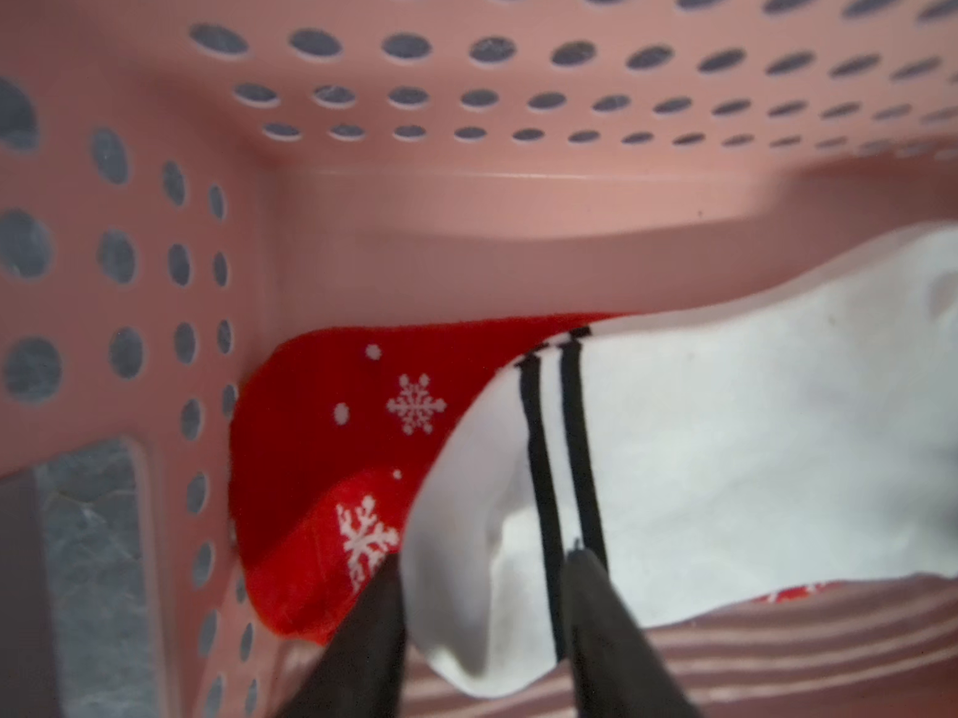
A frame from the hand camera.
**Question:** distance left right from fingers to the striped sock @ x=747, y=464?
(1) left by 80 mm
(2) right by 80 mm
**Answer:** (2) right by 80 mm

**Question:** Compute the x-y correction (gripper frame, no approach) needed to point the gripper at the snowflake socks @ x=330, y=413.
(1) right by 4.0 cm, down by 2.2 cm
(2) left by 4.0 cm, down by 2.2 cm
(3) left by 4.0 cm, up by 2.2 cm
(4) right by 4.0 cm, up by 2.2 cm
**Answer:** (3) left by 4.0 cm, up by 2.2 cm

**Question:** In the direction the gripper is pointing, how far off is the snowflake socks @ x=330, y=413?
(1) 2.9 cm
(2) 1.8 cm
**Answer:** (1) 2.9 cm

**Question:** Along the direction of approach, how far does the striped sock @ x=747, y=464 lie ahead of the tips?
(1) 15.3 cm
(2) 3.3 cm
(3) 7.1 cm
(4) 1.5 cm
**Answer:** (2) 3.3 cm

